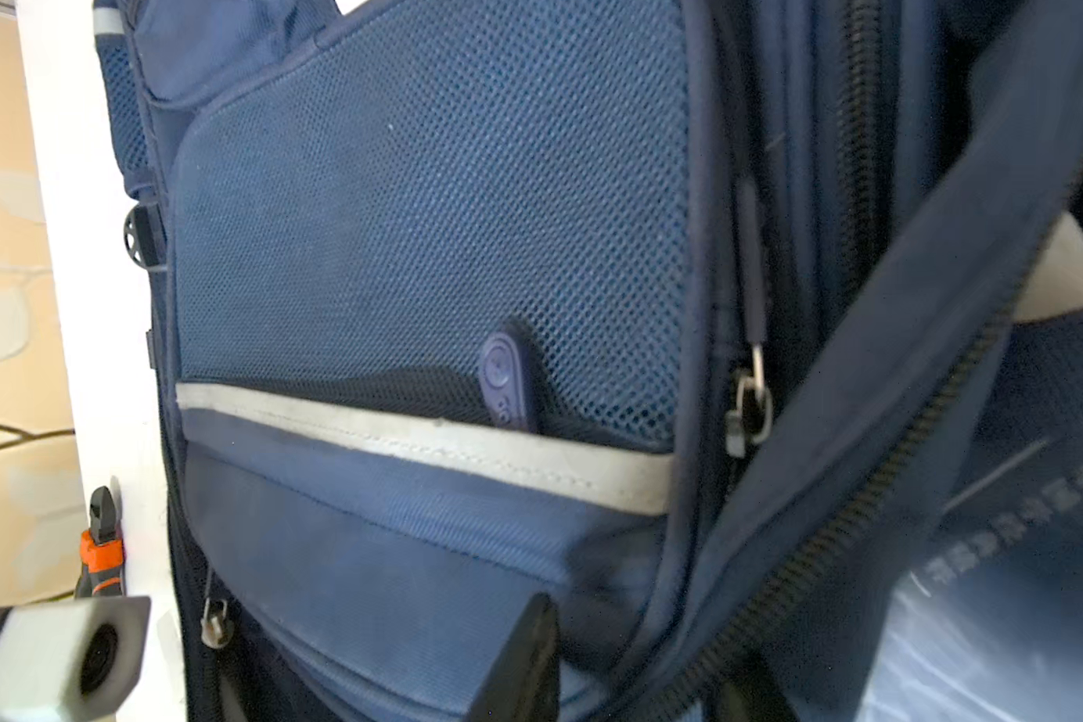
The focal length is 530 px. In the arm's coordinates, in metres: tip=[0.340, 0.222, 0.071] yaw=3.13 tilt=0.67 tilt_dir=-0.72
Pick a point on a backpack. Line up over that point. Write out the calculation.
Backpack: pixel (587, 238)
Where the gripper would land: (620, 627)
Offset right in the picture ≈ -0.007 m
Offset up in the picture ≈ 0.065 m
Picture right, in the arm's axes = (cos(yaw), sin(yaw)) = (cos(3.13), sin(3.13)) = (-1.000, 0.012)
Picture up, in the arm's axes = (-sin(yaw), cos(yaw)) = (-0.012, -1.000)
Move = offset right × picture right + offset up × picture up = -0.007 × (-1.000, 0.012) + 0.065 × (-0.012, -1.000) = (0.006, -0.065) m
New position = tip + move = (0.340, 0.222) + (0.006, -0.065) = (0.346, 0.157) m
Length of the move = √(0.006² + (-0.065)²) = 0.065 m
Already lined up (within 0.02 m)? 0.065 ≥ 0.02, so no
